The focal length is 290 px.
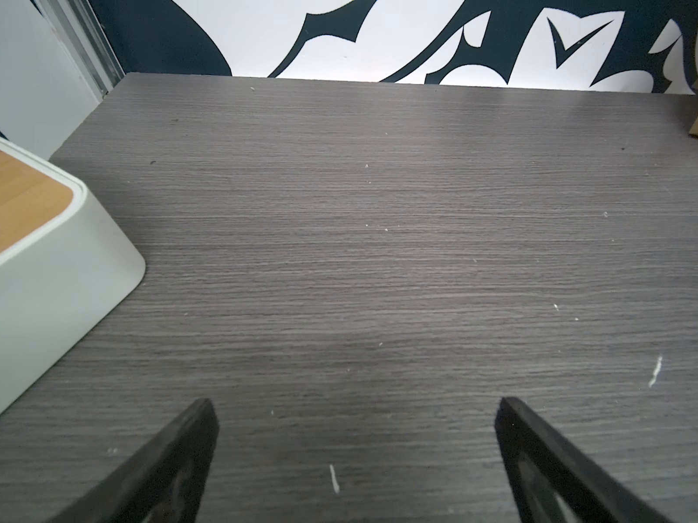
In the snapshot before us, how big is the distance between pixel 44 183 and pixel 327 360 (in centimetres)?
16.8

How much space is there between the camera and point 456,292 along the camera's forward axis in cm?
19.1

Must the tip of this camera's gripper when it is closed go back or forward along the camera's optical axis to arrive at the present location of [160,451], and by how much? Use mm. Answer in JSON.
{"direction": "back", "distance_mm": 23}

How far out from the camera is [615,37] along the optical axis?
0.367 metres

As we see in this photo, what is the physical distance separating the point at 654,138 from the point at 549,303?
28.1cm

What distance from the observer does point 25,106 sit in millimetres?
302

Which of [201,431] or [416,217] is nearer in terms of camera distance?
[201,431]

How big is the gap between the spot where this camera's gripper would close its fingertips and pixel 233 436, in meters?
0.078

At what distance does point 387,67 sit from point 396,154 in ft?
0.622

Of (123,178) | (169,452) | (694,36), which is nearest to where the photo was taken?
(169,452)

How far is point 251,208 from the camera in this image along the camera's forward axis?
8.98 inches

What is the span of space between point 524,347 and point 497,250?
0.225 feet

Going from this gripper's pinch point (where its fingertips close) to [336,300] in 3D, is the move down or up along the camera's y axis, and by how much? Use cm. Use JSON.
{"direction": "up", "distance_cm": 2.5}

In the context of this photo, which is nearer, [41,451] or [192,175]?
[41,451]

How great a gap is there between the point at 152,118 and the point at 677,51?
66.8cm

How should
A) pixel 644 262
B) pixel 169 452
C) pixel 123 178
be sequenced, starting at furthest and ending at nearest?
pixel 123 178, pixel 644 262, pixel 169 452

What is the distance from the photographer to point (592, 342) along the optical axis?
0.174 metres

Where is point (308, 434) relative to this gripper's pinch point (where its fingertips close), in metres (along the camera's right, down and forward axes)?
(-0.020, 0.030, 0.047)

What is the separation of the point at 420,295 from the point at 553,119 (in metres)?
0.289

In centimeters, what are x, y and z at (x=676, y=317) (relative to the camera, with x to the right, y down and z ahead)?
(21.1, 3.4, 18.5)

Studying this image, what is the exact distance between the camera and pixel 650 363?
0.551 feet

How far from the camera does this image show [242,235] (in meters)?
0.212

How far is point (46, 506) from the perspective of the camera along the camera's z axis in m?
0.127

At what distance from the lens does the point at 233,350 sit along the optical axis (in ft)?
0.541

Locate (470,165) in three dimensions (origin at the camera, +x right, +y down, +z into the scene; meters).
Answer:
(0.114, -0.084, 0.270)

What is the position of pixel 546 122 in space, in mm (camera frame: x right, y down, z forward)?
(223, -147, 321)

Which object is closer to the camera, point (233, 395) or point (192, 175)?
point (233, 395)
